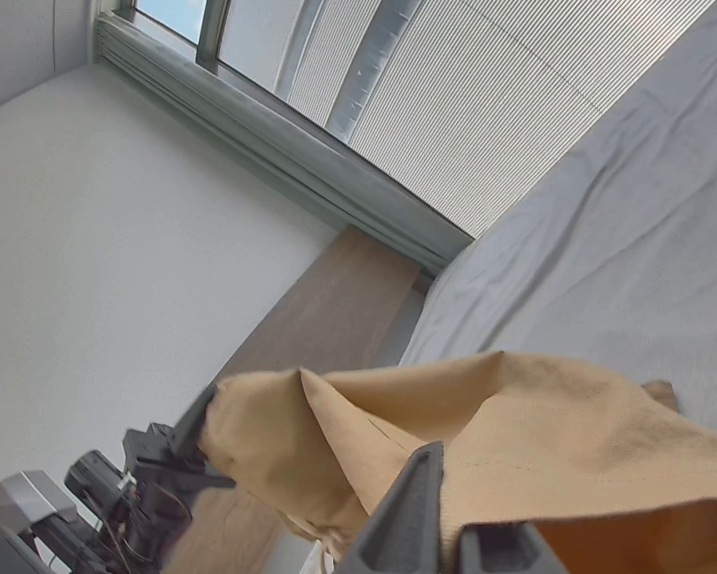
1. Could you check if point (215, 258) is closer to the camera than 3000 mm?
yes
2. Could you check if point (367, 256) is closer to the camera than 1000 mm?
no
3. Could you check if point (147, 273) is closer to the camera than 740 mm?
no
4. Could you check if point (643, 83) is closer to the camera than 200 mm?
no
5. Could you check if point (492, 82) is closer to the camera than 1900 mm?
yes
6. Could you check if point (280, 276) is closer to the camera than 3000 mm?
yes
